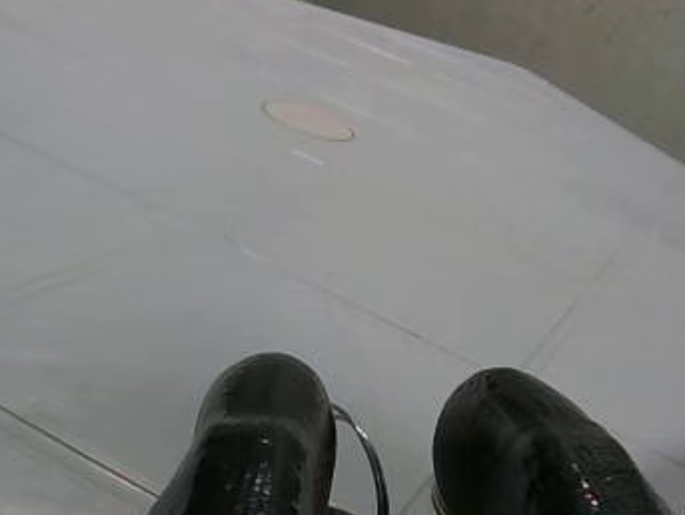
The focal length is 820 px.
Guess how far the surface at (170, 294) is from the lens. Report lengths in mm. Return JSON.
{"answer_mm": 223}

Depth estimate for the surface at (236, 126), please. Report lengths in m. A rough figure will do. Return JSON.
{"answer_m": 0.38}

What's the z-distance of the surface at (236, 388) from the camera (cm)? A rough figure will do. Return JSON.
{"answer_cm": 9}

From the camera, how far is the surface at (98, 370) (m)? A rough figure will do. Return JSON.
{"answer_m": 0.18}

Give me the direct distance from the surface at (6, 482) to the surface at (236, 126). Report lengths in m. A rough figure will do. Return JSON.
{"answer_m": 0.25}

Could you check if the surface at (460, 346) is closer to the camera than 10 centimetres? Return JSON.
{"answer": false}

